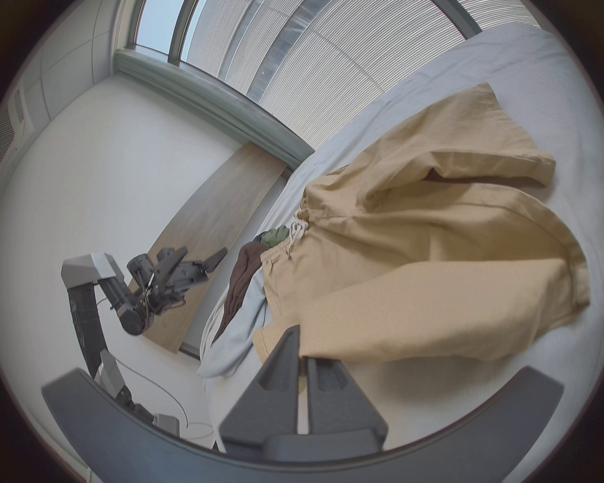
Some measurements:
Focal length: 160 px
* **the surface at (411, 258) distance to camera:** 132 millimetres
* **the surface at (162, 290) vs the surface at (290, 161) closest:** the surface at (162, 290)
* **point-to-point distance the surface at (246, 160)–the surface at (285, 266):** 1121 millimetres
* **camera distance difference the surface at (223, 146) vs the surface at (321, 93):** 331 millimetres
